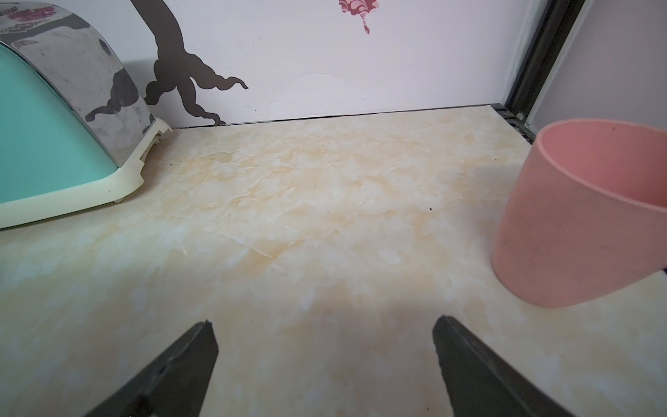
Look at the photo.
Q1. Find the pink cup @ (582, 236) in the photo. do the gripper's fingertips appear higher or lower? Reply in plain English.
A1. The gripper's fingertips are lower in the photo.

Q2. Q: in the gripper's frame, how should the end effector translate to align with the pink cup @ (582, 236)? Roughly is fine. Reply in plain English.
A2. 0.13 meters right and 0.02 meters up in the gripper's frame.

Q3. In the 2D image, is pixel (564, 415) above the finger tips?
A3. No.

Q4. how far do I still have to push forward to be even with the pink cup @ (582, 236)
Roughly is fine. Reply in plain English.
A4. Roughly 0.04 meters ahead of the tips.

